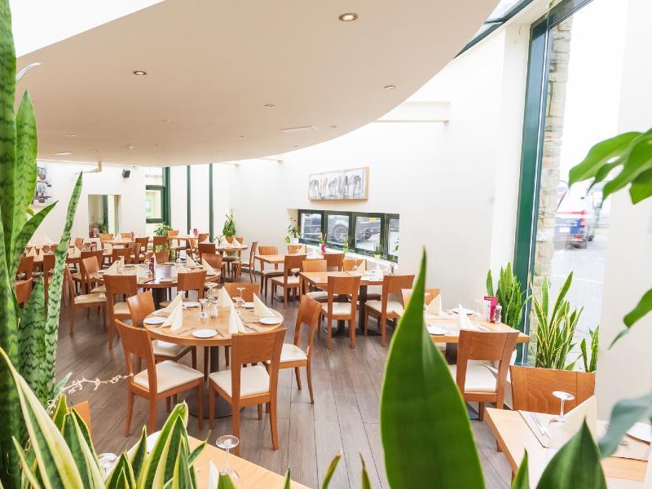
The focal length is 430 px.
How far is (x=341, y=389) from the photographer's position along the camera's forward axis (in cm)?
402

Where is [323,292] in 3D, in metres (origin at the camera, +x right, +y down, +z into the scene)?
(-0.07, 0.70, 6.41)

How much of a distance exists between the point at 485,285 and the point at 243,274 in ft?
20.7

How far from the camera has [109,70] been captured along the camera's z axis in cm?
283

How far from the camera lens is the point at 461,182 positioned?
5187mm

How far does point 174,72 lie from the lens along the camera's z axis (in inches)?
116

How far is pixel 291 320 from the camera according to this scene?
6.21 metres

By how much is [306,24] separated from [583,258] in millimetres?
2955

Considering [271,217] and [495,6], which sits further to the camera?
[271,217]

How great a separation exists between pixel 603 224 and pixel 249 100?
2.98 m

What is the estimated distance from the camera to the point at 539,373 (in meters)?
2.54

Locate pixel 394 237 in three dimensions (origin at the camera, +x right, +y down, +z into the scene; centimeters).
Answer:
(101, -11, 694)

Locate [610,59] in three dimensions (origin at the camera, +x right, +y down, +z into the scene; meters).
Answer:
(2.05, -1.36, 3.53)

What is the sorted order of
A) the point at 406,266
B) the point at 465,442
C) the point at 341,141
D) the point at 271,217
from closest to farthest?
1. the point at 465,442
2. the point at 406,266
3. the point at 341,141
4. the point at 271,217

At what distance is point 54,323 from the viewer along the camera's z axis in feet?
2.73

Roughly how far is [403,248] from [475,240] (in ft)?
4.93

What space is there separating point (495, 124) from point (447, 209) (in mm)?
1253

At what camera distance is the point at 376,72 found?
3.16 meters

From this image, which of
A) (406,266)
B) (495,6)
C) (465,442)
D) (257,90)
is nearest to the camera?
(465,442)

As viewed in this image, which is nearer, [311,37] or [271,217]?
[311,37]

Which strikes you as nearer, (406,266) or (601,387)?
(601,387)

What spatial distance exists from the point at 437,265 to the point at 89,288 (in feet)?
15.2

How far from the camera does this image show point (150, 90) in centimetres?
342
